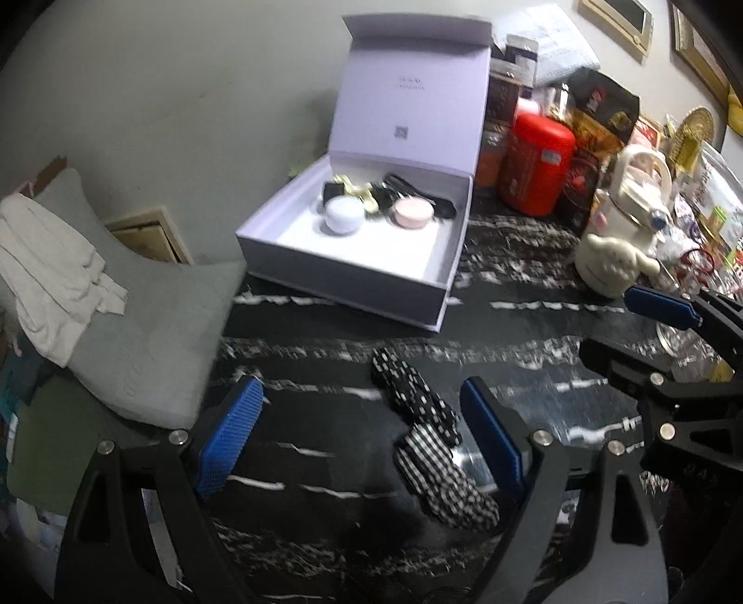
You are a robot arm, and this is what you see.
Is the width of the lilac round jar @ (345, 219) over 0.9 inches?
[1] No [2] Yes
[2]
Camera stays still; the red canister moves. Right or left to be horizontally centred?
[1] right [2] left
[2]
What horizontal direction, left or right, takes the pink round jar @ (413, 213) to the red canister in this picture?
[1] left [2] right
[2]
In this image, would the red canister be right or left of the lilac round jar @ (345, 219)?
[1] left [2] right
[2]
